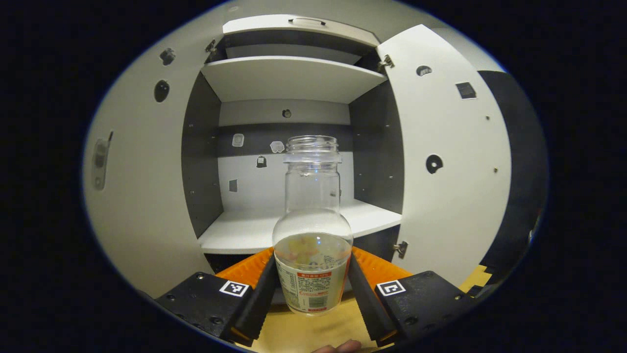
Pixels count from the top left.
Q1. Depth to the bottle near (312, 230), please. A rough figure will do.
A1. The depth is 10 cm.

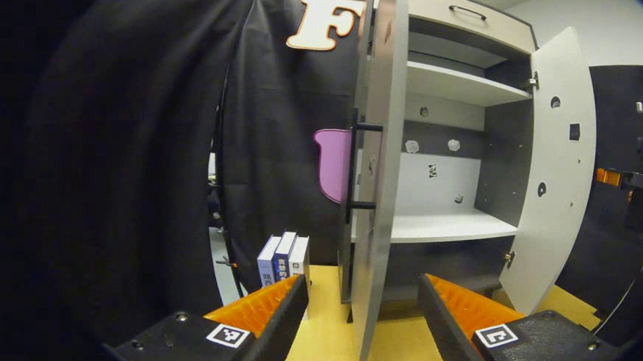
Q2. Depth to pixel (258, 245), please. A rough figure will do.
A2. The depth is 86 cm.

